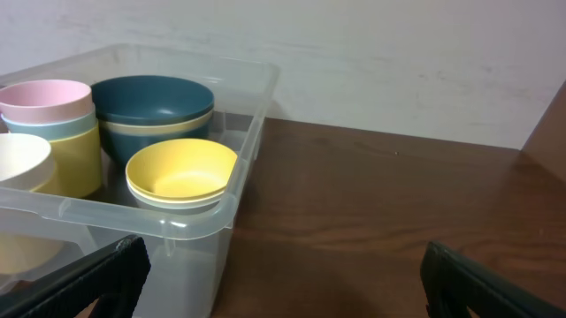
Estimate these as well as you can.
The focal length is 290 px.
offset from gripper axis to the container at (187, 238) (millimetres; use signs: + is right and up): [-52, -37]
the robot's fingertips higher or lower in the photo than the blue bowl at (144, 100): lower
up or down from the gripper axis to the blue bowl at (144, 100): down
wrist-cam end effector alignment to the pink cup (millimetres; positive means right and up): [-212, +9]
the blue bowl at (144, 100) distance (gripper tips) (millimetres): 433
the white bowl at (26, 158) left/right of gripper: left
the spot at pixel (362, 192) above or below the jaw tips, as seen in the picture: above
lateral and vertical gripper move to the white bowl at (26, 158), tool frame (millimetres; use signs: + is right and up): [-204, -24]
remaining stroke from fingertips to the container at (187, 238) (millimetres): 55
